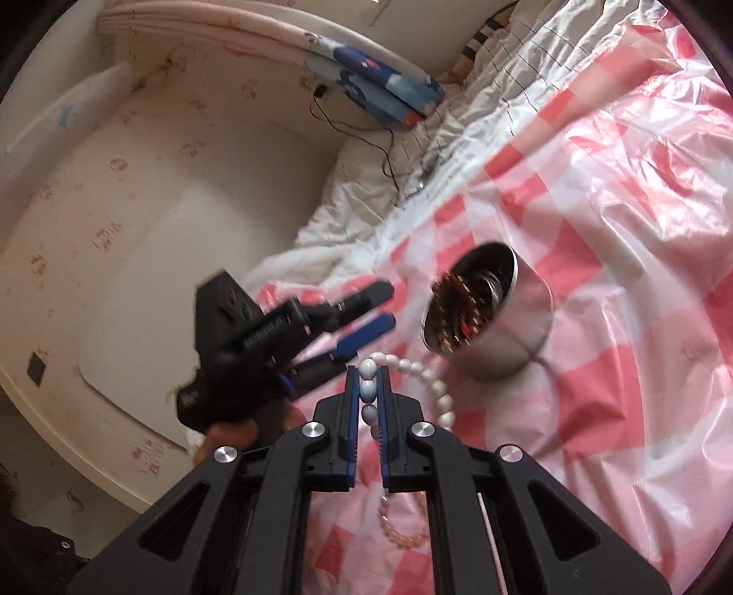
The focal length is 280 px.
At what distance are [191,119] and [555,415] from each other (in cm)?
155.0

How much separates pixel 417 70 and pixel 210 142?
0.89 meters

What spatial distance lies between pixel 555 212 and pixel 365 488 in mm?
295

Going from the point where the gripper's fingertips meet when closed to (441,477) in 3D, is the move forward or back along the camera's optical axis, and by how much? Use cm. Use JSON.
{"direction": "back", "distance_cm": 7.3}

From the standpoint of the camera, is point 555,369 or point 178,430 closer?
point 555,369

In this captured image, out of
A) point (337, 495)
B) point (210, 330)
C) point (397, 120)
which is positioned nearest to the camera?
point (210, 330)

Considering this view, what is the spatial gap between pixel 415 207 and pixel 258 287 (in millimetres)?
375

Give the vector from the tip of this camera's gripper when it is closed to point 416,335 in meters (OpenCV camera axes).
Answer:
(0.051, -0.006, 0.172)

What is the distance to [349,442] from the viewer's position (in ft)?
0.25

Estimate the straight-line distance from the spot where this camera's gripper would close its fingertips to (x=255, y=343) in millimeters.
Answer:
69

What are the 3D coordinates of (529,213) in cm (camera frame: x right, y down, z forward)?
(14.6, -8.5, 21.5)

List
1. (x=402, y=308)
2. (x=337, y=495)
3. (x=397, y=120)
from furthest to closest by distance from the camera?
(x=397, y=120), (x=402, y=308), (x=337, y=495)

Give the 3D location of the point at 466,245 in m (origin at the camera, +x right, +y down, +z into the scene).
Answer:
(0.114, -0.071, 0.308)

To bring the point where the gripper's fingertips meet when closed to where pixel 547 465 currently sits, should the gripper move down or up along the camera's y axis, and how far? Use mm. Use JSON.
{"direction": "down", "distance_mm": 47}

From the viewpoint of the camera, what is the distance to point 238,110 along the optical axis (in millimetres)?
1041

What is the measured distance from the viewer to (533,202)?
0.689ft

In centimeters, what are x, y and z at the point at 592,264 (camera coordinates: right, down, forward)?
(14.5, -2.7, 13.9)

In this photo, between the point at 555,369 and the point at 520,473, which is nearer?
the point at 520,473

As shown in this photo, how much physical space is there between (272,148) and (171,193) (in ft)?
1.61

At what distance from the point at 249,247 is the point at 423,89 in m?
0.78

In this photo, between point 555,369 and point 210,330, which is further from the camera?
point 210,330

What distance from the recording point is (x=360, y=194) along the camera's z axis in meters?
0.79

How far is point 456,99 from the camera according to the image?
61.7 centimetres

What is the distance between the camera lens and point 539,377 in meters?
0.15

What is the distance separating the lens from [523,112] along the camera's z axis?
0.30m

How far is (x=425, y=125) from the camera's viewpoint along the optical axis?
69.0 cm

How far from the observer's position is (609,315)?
0.12 m
